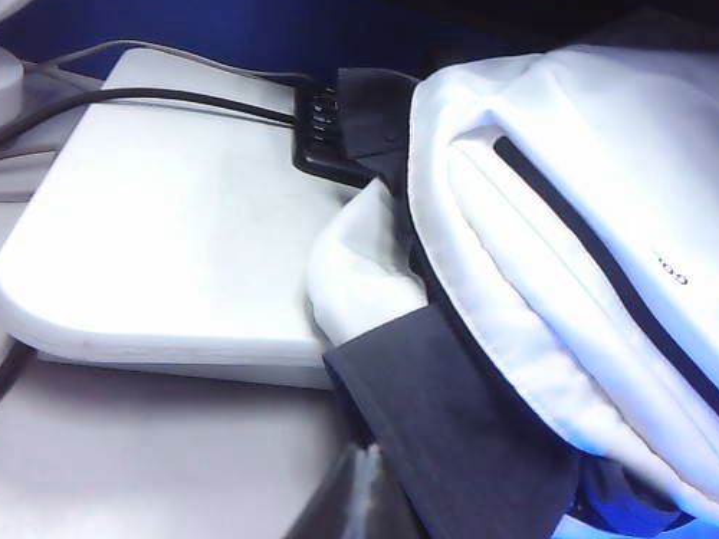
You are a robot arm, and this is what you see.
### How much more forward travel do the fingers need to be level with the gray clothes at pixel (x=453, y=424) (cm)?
Looks like 12.7cm.

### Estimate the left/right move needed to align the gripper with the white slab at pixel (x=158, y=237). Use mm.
Probably 139mm left.

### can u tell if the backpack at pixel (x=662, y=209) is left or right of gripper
The answer is right.

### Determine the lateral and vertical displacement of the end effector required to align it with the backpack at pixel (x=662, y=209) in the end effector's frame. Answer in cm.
To line the gripper up with the backpack at pixel (x=662, y=209) in its own frame, it should move 11.5cm right and 7.3cm down.

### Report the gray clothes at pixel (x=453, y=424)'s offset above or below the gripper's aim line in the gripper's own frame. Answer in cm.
The gripper's vertical error to the gray clothes at pixel (x=453, y=424), expressed in its own frame, is 13.6cm down.

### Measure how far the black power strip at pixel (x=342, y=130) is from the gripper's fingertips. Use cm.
Around 34.5cm to the black power strip at pixel (x=342, y=130).

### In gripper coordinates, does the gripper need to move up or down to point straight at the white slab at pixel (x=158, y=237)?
In the gripper's frame, the vertical direction toward the white slab at pixel (x=158, y=237) is down.

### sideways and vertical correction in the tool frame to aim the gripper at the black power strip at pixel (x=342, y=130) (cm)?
The sideways and vertical offset from the gripper's axis to the black power strip at pixel (x=342, y=130) is 5.1cm left and 9.0cm down.

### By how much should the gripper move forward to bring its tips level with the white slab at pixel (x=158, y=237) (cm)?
Something like 23.3cm.

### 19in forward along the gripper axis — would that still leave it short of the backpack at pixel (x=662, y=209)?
No

